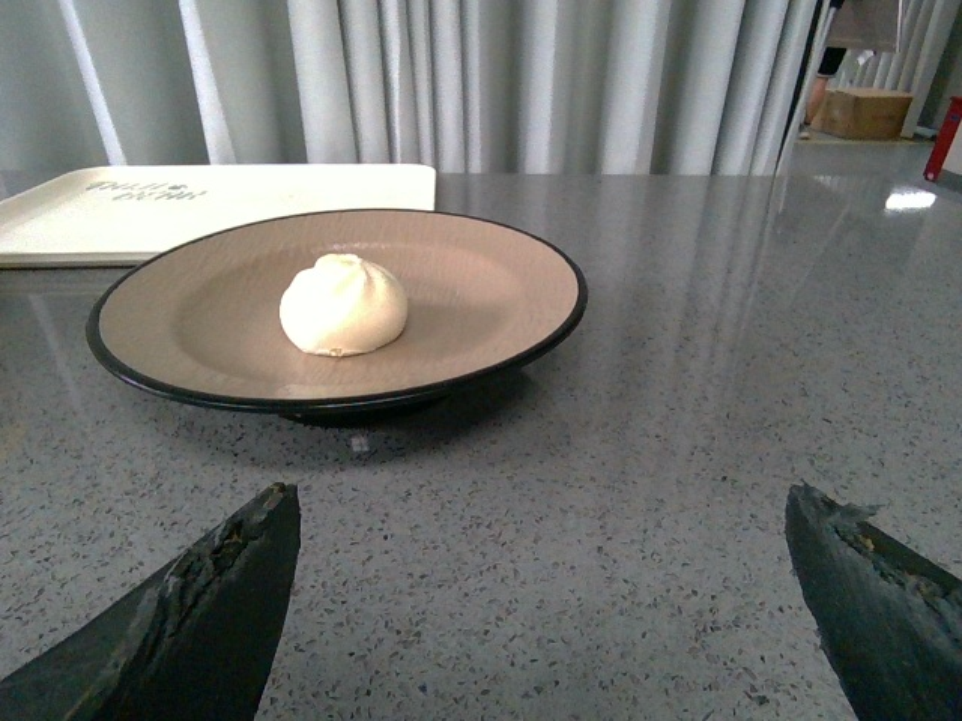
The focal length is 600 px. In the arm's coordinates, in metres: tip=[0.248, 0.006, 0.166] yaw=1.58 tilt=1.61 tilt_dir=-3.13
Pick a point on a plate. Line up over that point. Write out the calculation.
Plate: pixel (185, 329)
Going straight down, the gripper lands: below the picture
Error right in the picture: about -0.143 m
Error up in the picture: about 0.167 m
Picture right, in the arm's axes = (cos(yaw), sin(yaw)) = (cos(1.58), sin(1.58)) = (-0.009, 1.000)
Picture up, in the arm's axes = (-sin(yaw), cos(yaw)) = (-1.000, -0.009)
Move = error right * picture right + error up * picture up = -0.143 * (-0.009, 1.000) + 0.167 * (-1.000, -0.009) = (-0.166, -0.145) m
New position = tip + move = (0.248, 0.006) + (-0.166, -0.145) = (0.082, -0.139) m
Length of the move = sqrt((-0.166)^2 + (-0.145)^2) = 0.220 m
Lined up to begin with (within 0.02 m)? 0.220 >= 0.02, so no
